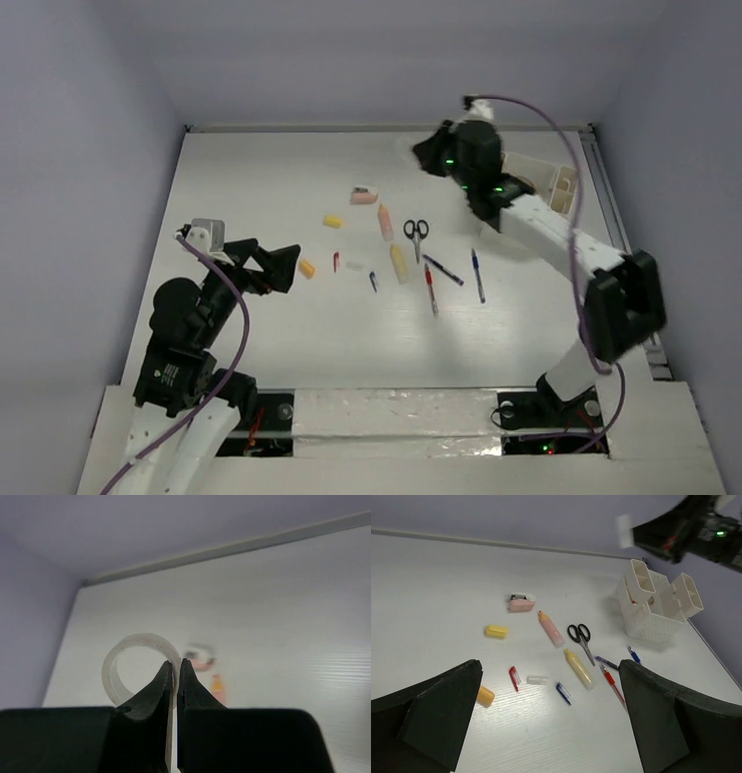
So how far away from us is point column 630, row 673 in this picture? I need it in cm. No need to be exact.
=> Roughly 13cm.
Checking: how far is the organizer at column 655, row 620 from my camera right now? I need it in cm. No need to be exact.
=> The camera is 58cm from the organizer at column 655, row 620.
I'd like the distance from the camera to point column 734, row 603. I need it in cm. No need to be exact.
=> Close to 74cm.
